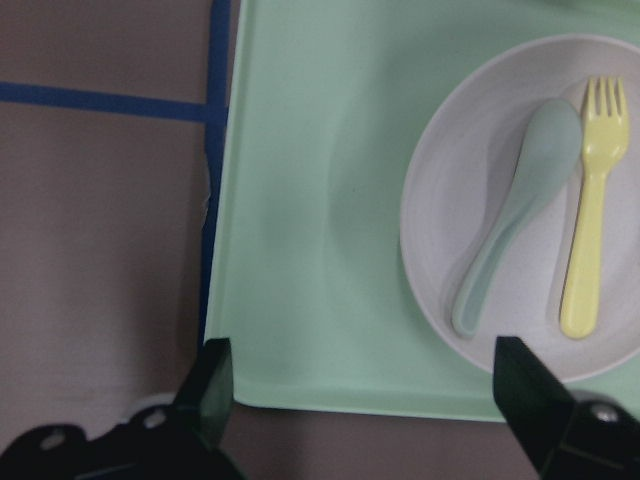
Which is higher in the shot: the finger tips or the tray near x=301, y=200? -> The tray near x=301, y=200.
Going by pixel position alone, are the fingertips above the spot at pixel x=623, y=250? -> No.
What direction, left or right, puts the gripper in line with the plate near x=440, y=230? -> Right.
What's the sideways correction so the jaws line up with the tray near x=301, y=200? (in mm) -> 28 mm to the left.
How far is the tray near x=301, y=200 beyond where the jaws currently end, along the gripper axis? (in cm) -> 10.5 cm.
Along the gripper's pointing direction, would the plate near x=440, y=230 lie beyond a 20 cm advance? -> No.
